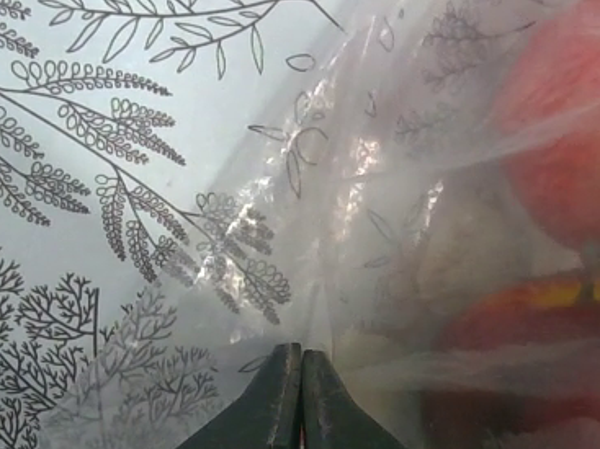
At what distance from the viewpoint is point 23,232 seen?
126 mm

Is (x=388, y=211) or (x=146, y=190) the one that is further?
(x=388, y=211)

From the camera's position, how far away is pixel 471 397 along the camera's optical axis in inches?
5.86

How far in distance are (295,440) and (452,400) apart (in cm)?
7.5

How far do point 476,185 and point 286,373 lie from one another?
0.069 meters

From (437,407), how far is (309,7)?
96mm

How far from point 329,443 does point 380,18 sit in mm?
96

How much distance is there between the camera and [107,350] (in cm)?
13.5

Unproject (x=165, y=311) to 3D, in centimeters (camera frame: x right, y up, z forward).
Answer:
(-2.9, -1.9, 13.8)

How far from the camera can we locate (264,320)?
14.6 cm

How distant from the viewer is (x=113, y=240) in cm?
13.2

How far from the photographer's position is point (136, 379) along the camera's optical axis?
0.138 meters

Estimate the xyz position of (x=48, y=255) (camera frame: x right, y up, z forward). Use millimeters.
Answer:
(-50, -6, 128)

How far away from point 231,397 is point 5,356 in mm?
49

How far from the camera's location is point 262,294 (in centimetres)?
14.5

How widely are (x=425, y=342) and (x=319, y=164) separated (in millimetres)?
52

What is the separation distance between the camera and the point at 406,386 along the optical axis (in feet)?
0.516

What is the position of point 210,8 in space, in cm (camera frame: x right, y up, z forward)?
(-1.8, 4.3, 13.2)

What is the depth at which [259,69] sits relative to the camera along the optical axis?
0.450 feet
